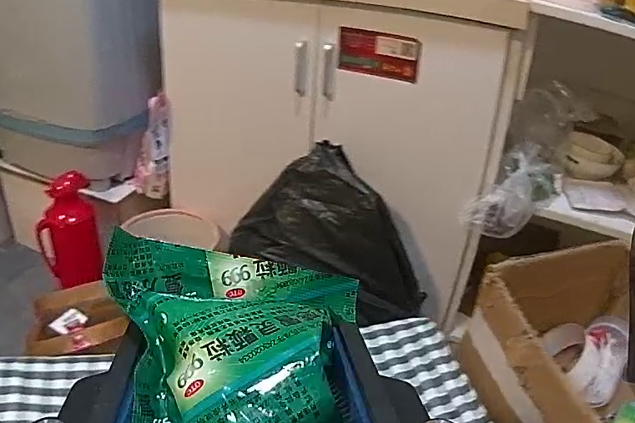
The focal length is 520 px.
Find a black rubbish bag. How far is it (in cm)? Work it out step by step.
Location: (319, 219)
Opposite edges: (267, 189), (414, 272)
Size in the image = √((414 - 267)² + (272 - 189)²) = 169 px
Real size ≈ 31.0 cm
Distance from the camera = focal length × real size / size in the image = 520 × 31.0 / 169 = 95.4 cm
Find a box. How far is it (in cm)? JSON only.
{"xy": [532, 294], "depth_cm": 42.6}
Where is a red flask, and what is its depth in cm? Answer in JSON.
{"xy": [68, 223], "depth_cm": 108.7}
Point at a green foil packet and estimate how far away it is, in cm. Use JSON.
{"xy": [235, 419], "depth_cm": 9.0}
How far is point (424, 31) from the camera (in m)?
0.778
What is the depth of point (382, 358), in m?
0.447
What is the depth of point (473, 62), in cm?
76.1
